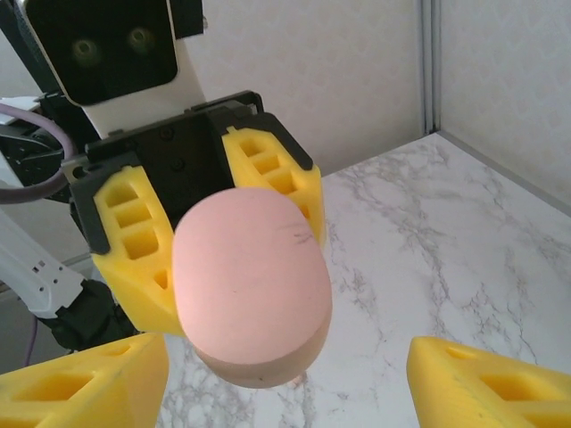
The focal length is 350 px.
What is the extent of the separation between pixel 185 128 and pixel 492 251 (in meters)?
0.53

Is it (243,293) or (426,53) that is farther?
(426,53)

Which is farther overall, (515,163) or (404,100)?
(404,100)

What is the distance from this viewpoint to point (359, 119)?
2.694 ft

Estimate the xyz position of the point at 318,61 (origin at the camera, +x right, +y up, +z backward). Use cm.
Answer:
(6.8, 31.8, -71.6)

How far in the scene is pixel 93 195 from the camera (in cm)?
12.2

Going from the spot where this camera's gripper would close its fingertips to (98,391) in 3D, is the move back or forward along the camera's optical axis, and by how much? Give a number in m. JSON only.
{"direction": "back", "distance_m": 0.030}

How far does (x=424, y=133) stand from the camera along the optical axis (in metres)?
0.88

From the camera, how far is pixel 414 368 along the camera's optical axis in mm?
89

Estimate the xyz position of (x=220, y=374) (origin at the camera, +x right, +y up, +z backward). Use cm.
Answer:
(-1.6, -3.9, -8.6)

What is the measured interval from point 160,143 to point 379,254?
0.49m

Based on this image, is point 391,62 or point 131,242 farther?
point 391,62

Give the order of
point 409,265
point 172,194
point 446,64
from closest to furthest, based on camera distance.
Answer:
point 172,194
point 409,265
point 446,64

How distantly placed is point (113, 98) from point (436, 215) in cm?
59.0

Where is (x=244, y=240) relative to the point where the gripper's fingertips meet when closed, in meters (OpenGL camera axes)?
(-0.011, 0.029, -0.002)

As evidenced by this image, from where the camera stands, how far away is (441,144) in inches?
30.51

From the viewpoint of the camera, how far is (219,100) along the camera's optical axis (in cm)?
17.0

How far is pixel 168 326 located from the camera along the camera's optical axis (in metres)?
0.10

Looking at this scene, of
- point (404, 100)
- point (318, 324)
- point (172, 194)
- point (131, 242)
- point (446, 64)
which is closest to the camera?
point (318, 324)

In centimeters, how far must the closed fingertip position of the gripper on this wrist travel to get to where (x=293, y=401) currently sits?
40.3

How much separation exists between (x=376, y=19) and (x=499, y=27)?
0.750 feet

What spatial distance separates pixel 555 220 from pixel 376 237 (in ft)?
0.89

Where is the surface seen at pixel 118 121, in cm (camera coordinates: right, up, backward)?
(-7.4, 4.2, -15.5)

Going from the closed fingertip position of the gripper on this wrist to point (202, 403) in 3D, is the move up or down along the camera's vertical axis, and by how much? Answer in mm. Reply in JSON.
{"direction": "down", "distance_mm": 218}

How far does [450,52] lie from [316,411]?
2.317ft

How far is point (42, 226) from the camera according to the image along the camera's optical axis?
30.05 inches

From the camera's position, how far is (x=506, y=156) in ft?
2.19
